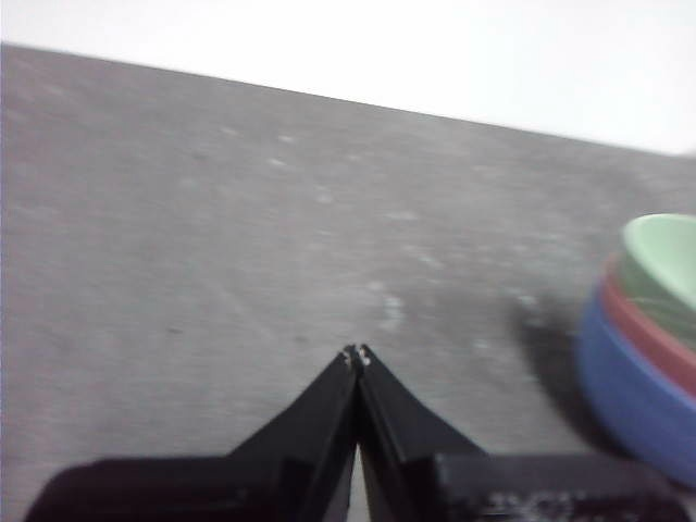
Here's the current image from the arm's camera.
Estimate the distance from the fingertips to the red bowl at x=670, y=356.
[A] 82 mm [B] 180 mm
B

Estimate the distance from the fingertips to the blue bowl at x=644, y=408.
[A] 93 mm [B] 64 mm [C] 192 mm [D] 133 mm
C

